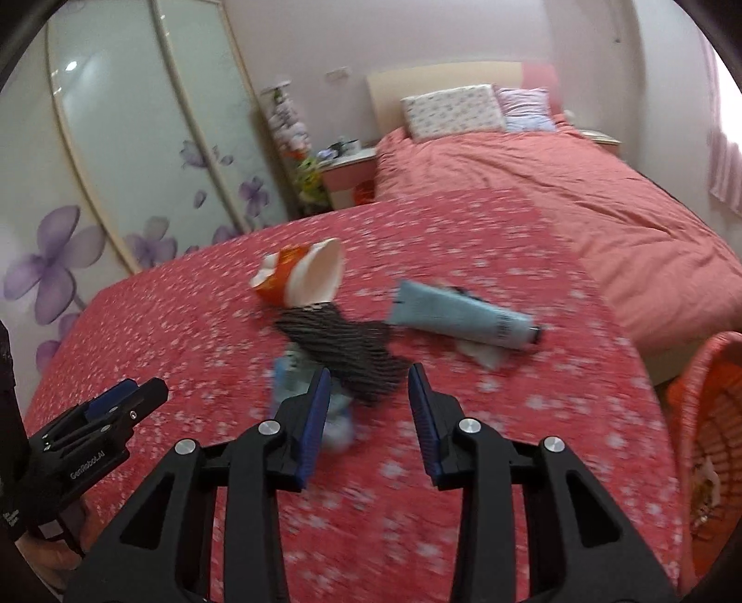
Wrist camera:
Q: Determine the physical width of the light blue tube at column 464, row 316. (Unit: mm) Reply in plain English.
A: The real-world width of the light blue tube at column 464, row 316 is close to 33 mm.
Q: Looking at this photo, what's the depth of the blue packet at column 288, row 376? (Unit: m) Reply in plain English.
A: From the viewpoint of this photo, the blue packet at column 288, row 376 is 0.178 m away.
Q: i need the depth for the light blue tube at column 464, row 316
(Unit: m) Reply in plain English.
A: The light blue tube at column 464, row 316 lies at roughly 0.191 m from the camera.
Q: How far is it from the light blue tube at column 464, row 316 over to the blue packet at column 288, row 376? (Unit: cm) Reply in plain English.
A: The straight-line distance between the light blue tube at column 464, row 316 and the blue packet at column 288, row 376 is 12.6 cm.
